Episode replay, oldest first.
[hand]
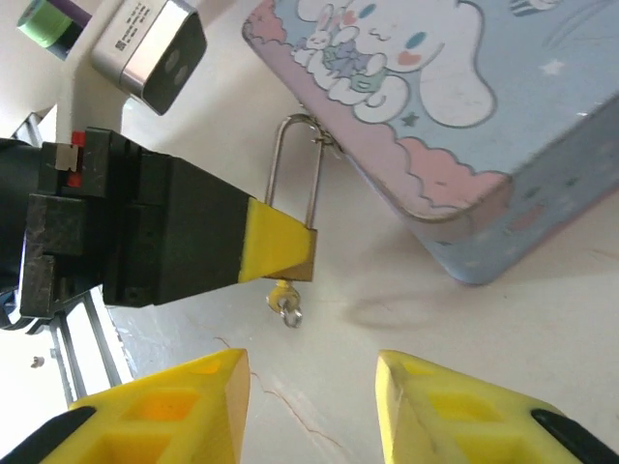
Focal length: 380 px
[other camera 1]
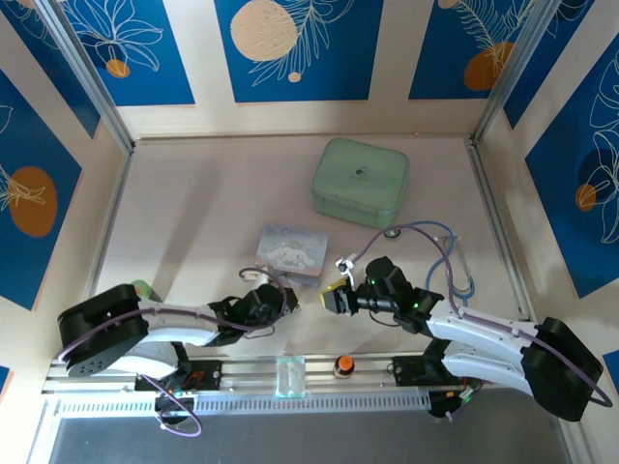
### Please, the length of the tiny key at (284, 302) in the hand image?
22 mm

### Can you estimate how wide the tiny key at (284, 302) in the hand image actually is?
15 mm

